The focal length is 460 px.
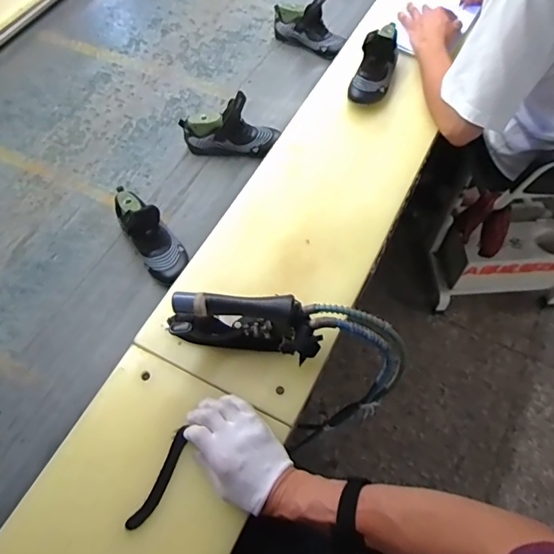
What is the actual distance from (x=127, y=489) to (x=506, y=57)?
84.5 cm

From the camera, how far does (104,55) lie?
109.3 centimetres

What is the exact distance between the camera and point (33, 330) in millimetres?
764

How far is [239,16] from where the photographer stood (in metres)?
1.174

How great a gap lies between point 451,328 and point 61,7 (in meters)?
1.435

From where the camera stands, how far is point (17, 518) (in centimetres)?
57.9

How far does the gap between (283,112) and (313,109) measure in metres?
0.097

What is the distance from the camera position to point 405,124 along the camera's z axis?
35.14 inches

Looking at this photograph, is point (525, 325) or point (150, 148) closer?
point (150, 148)

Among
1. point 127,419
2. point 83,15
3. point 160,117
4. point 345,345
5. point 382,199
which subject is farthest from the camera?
point 345,345

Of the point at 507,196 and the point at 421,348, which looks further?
the point at 421,348

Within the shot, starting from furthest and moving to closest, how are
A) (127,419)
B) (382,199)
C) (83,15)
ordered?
(83,15)
(382,199)
(127,419)

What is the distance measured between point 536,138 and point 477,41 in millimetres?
250

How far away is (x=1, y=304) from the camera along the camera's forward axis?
783 millimetres

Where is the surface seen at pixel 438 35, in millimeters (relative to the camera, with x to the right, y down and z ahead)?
(329, -492, 941)

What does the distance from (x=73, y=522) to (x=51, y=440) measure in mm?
133

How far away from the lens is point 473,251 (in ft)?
4.291

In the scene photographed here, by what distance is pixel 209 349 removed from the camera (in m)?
0.669

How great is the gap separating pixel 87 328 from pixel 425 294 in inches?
43.83

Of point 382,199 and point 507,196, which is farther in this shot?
point 507,196

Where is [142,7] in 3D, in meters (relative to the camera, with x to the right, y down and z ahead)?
(-0.347, -0.694, 1.187)

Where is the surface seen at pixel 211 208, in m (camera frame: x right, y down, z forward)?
(-0.123, -0.130, 0.874)

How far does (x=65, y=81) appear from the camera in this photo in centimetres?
103.7
